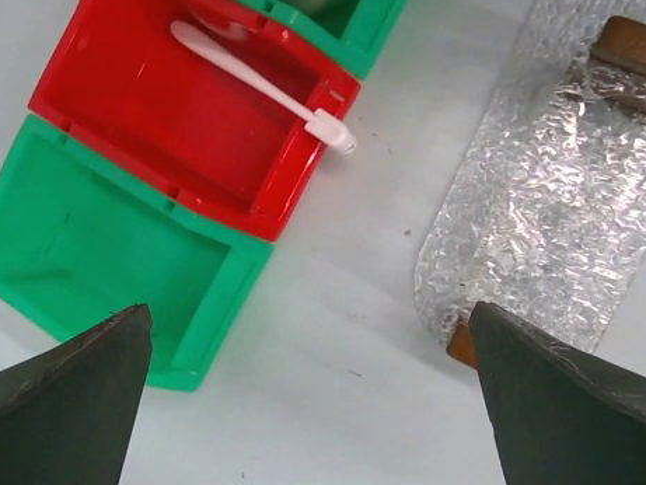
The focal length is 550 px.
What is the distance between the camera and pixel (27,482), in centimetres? 9 cm.
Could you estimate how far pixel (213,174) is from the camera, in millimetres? 405 mm.
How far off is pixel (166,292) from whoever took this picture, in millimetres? 420 mm.
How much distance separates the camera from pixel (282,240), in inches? 16 in.
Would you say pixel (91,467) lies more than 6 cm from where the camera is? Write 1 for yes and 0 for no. 1
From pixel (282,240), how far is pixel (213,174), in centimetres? 7 cm.
